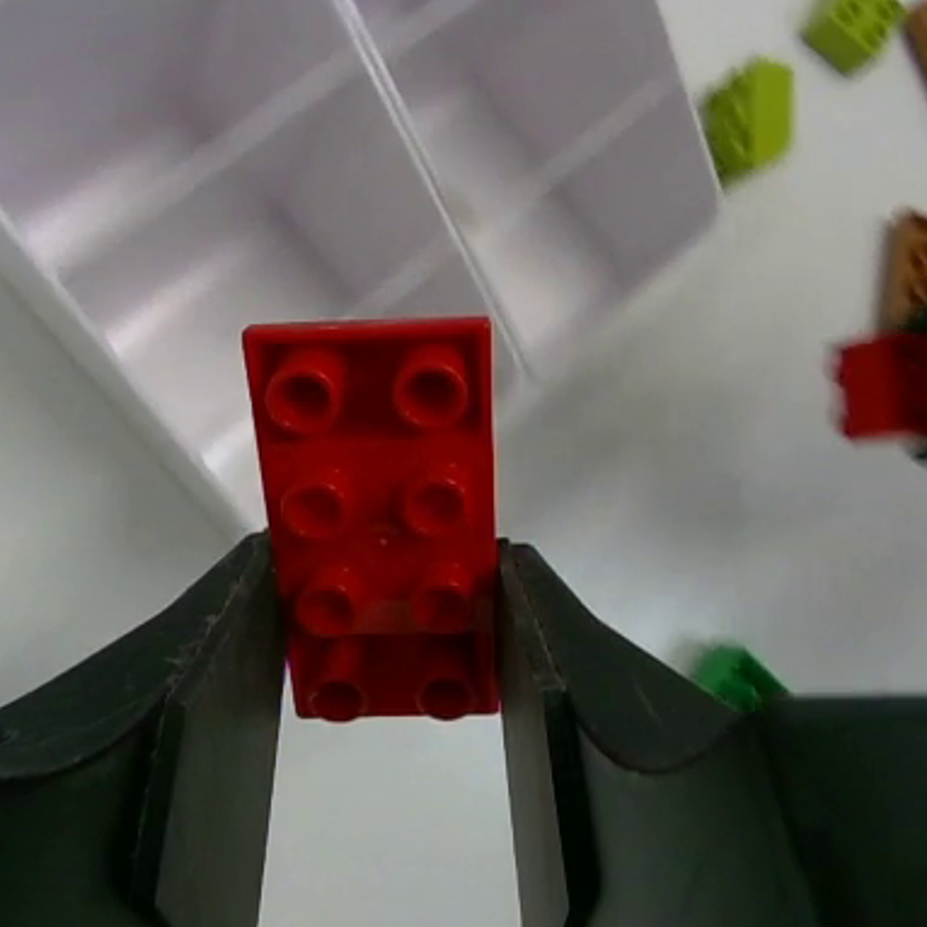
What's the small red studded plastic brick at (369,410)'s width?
3.0 cm
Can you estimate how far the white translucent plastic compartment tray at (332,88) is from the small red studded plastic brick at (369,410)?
15.4 cm
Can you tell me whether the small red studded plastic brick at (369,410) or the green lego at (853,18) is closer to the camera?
the small red studded plastic brick
